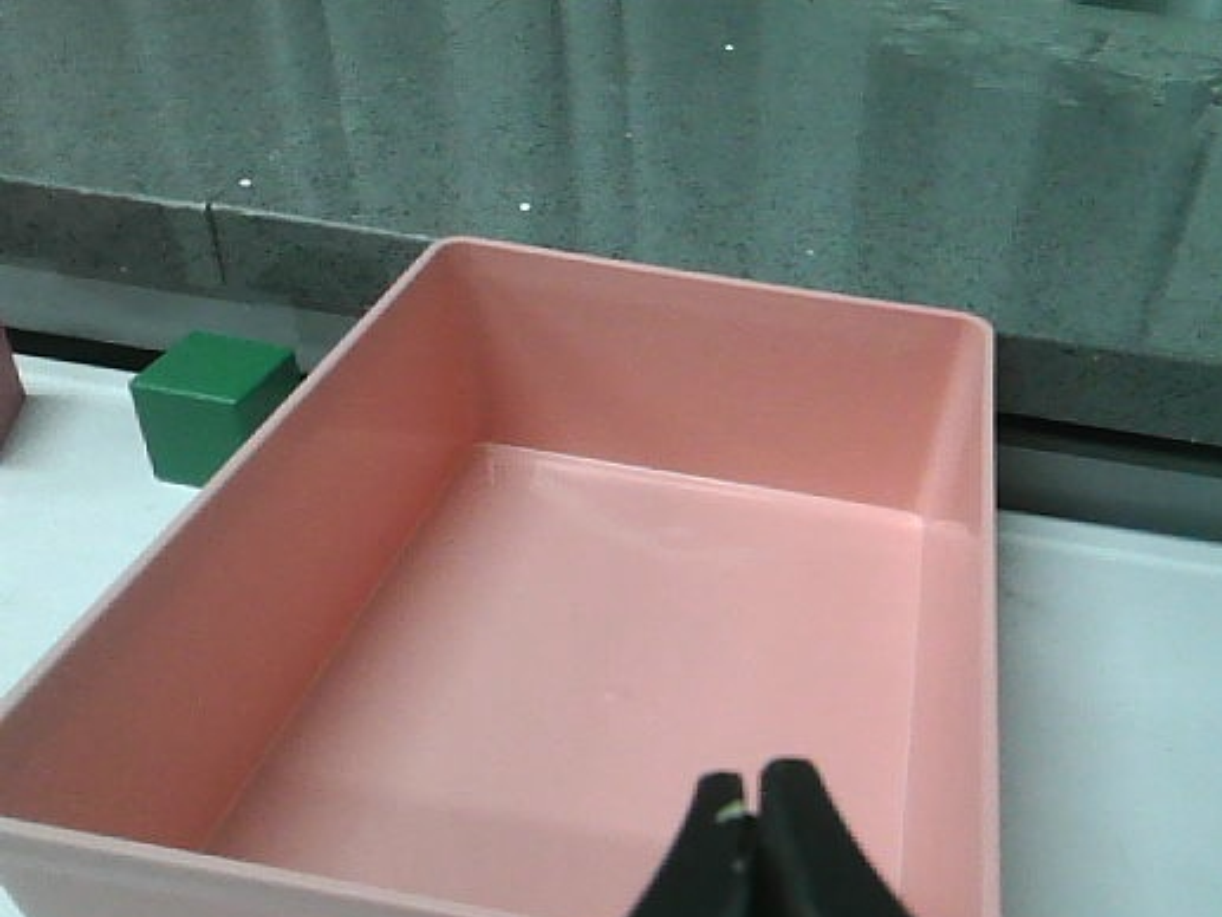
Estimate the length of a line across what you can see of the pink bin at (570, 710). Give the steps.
Real span ≈ 25.4 cm
Edge pixels: (32, 672), (996, 663)
Span in pixels = √((996 − 32)² + (672 − 663)²) = 964 px
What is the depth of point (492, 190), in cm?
56.8
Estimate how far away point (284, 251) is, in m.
0.54
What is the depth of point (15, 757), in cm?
28.6
